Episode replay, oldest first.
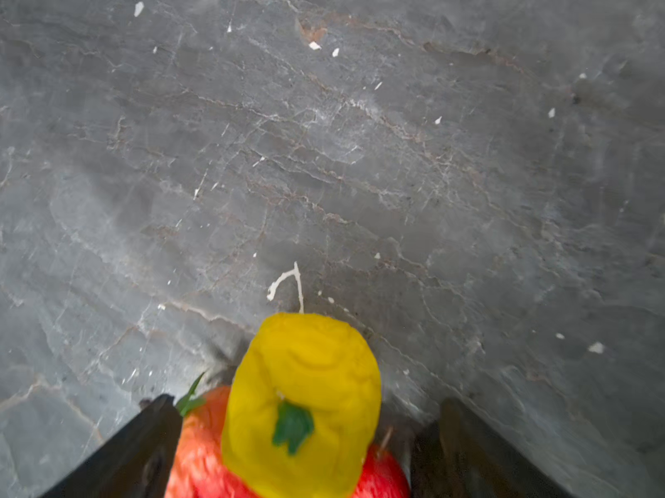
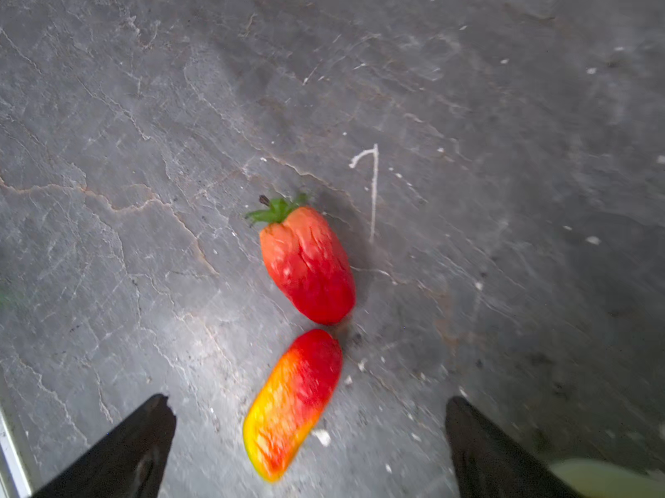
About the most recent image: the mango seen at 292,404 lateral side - left
